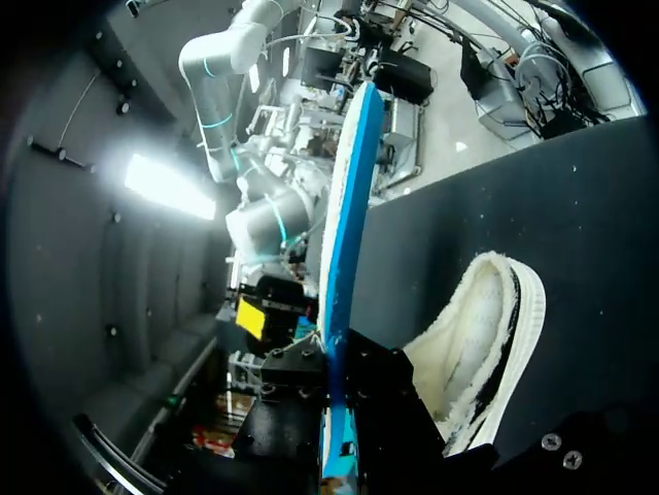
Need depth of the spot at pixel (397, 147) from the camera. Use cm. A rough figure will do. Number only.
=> 183
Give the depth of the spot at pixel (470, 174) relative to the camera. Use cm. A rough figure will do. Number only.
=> 23
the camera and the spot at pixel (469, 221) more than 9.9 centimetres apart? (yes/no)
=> yes
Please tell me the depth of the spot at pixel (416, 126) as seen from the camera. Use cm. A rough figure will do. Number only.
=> 162
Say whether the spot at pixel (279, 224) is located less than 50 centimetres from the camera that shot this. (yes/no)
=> yes
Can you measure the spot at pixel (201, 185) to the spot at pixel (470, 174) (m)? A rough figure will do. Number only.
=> 3.94
